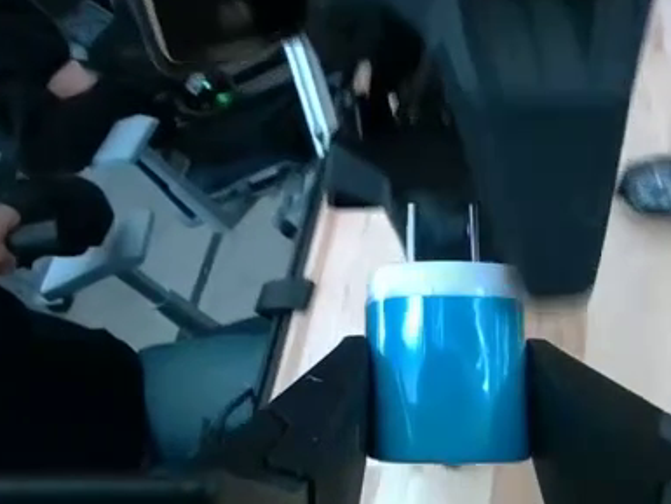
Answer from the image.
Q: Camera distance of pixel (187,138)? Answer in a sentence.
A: The depth is 53 inches.
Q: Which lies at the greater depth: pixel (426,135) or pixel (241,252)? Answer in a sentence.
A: Pixel (241,252) is the farther one.
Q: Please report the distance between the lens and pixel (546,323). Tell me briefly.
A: Close to 12 inches.
